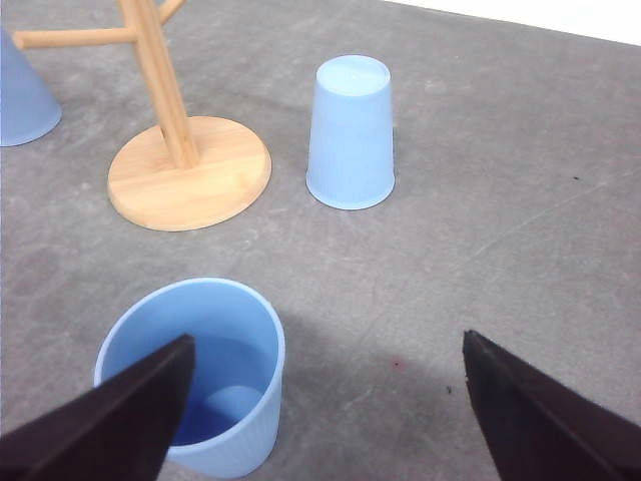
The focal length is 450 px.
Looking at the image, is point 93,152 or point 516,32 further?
point 516,32

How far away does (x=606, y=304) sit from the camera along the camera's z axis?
340mm

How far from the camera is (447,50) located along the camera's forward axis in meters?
0.58

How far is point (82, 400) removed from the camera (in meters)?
0.09

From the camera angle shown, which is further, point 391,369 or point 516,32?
point 516,32

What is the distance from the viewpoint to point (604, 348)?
318 mm

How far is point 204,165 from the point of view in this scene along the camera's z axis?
42.5 cm

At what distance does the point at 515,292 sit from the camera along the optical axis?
13.68 inches

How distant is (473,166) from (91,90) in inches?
17.21

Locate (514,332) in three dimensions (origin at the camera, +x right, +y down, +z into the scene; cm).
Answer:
(13.3, 6.7, 32.6)

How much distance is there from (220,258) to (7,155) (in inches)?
10.64

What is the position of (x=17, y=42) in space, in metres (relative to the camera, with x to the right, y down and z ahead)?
(-0.180, -0.114, 0.261)

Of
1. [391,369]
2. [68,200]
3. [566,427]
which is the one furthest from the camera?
[68,200]

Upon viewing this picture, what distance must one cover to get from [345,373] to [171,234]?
0.19 m

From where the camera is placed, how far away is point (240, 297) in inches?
8.97

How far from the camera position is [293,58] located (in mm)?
569

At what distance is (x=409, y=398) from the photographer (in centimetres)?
29.7

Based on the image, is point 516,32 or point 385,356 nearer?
point 385,356

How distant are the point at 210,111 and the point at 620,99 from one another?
455 millimetres

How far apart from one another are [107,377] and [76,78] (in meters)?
0.47

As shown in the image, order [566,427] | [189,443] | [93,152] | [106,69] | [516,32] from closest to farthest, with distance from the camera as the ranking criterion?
[566,427] → [189,443] → [93,152] → [106,69] → [516,32]

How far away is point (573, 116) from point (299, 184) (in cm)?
30.5

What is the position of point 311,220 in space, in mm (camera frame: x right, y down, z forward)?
(-15, -16, 397)
